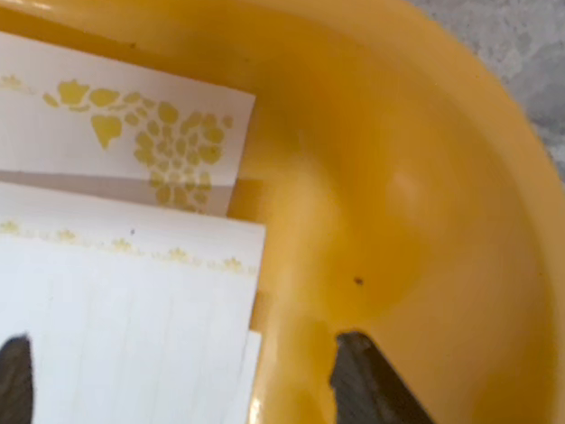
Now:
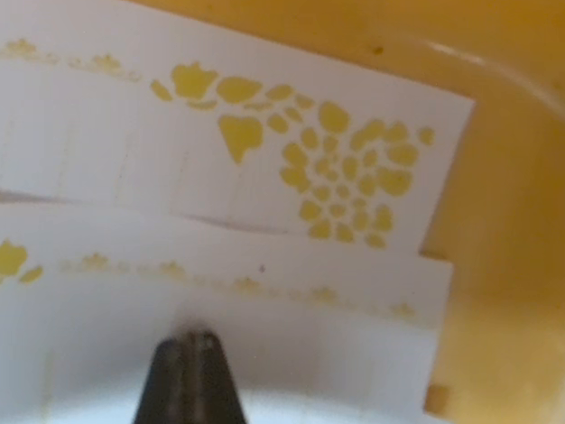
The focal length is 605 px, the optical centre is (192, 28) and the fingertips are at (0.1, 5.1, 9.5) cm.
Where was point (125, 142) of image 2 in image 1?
[26, 135]
